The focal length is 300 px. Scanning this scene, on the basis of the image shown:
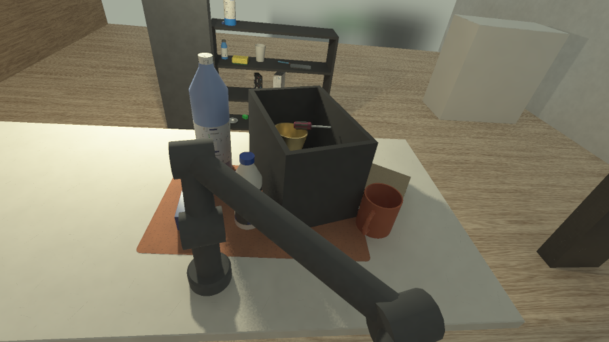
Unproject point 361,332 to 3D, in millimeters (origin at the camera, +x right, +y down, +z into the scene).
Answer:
(104, 292, 535)

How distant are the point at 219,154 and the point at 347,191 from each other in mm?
342

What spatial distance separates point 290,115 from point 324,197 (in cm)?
29.3

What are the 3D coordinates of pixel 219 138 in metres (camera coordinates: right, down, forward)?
(-0.211, -0.080, 0.738)

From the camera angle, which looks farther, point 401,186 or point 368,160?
point 401,186

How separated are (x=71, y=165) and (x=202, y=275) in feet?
1.780

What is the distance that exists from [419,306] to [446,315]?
0.955 feet

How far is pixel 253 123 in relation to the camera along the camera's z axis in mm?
757

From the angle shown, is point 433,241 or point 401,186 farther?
point 401,186

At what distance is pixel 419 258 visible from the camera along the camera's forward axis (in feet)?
2.157

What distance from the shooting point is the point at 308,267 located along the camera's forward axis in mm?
374

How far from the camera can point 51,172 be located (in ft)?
2.475

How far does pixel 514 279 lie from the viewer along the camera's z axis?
5.004 feet

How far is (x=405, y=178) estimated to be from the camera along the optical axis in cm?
80.9

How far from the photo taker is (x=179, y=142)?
45.5 centimetres

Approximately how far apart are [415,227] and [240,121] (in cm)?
200.8

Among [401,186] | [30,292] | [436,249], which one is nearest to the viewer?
[30,292]

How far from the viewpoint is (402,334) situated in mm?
313

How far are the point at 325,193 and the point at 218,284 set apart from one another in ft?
0.910

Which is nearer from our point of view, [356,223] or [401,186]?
[356,223]

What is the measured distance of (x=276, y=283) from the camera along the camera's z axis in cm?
57.6

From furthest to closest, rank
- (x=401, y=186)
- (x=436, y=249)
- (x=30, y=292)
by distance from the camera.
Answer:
1. (x=401, y=186)
2. (x=436, y=249)
3. (x=30, y=292)

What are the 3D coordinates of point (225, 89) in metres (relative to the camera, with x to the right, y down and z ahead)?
(-0.185, -0.191, 0.691)
